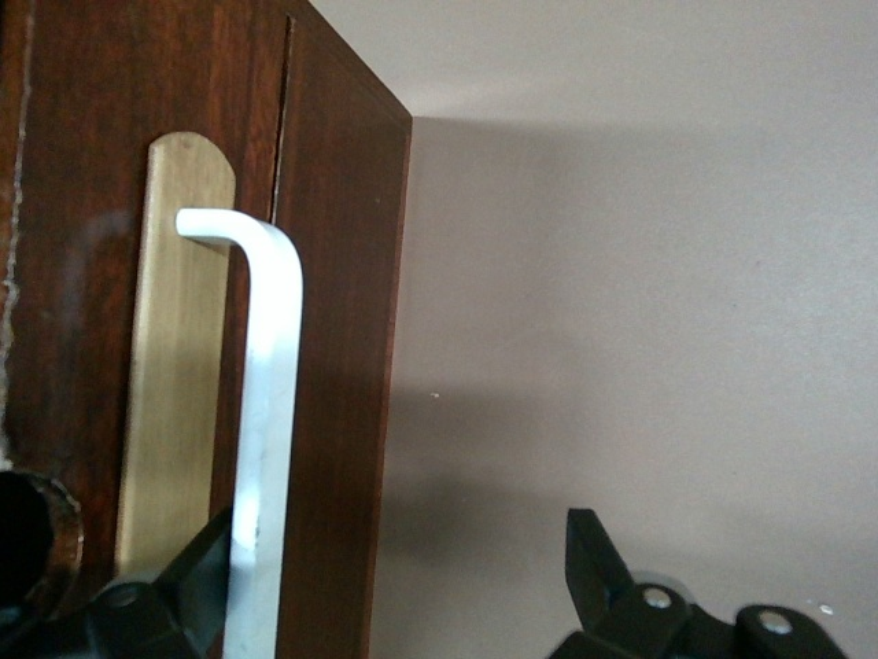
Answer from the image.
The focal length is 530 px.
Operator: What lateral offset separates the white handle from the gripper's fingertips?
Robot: 1.2 inches to the left
